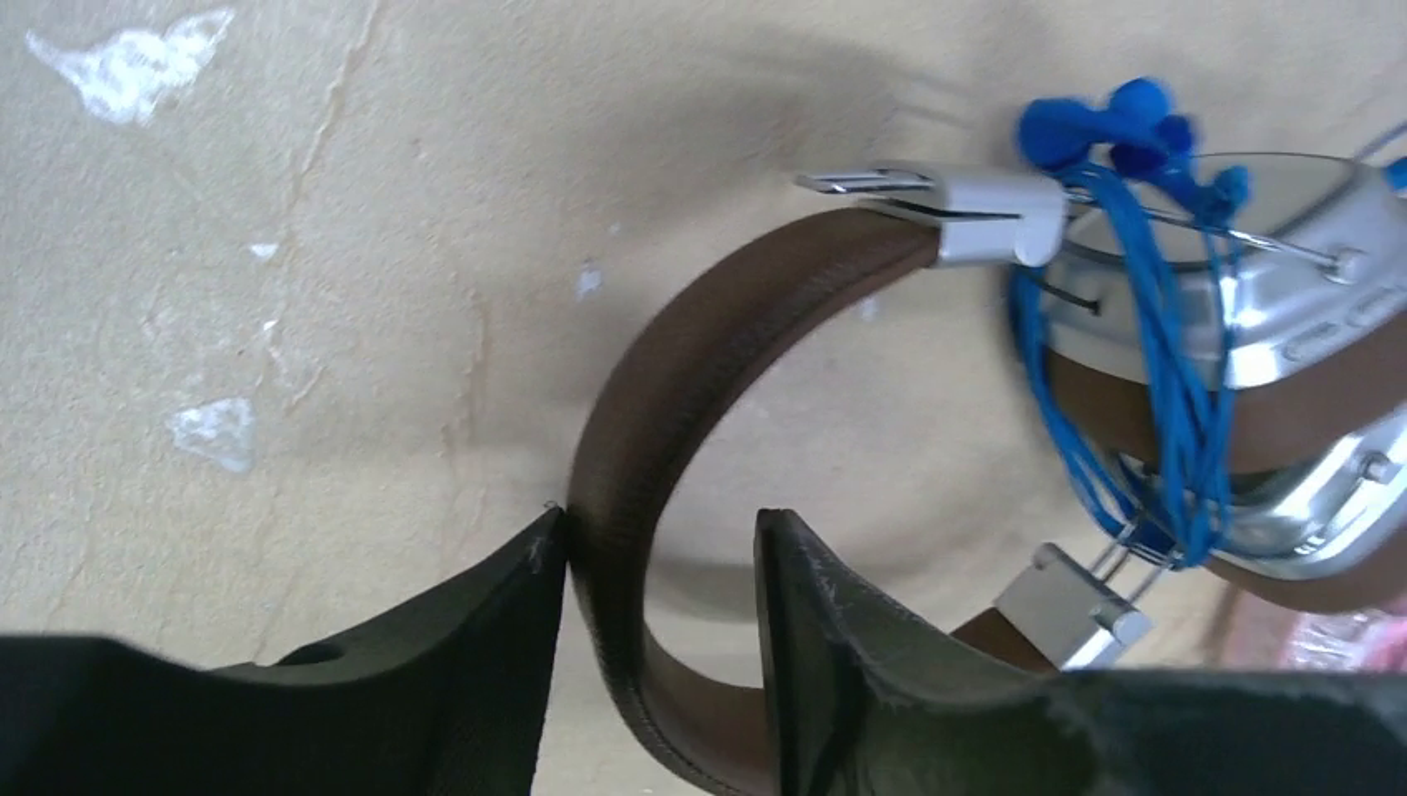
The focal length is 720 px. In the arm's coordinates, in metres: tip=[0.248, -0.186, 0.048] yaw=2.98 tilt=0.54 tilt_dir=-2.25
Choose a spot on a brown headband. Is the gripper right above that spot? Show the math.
Brown headband: at (664, 357)
Going straight down, the gripper lands at: (641, 453)
Offset right in the picture ≈ -0.006 m, ignoring height (the point only appears right of the landing spot because of the viewpoint)
Offset up in the picture ≈ 0.042 m
Picture right, in the arm's axes = (cos(yaw), sin(yaw)) = (cos(2.98), sin(2.98)) = (-0.987, 0.161)
Picture up, in the arm's axes = (-sin(yaw), cos(yaw)) = (-0.161, -0.987)
Move = offset right × picture right + offset up × picture up = -0.006 × (-0.987, 0.161) + 0.042 × (-0.161, -0.987) = (-0.001, -0.042) m
New position = tip + move = (0.248, -0.186) + (-0.001, -0.042) = (0.247, -0.228) m
Distance to move = √((-0.001)² + (-0.042)²) = 0.042 m
Lined up (within 0.02 m)? 0.042 ≥ 0.02, so no
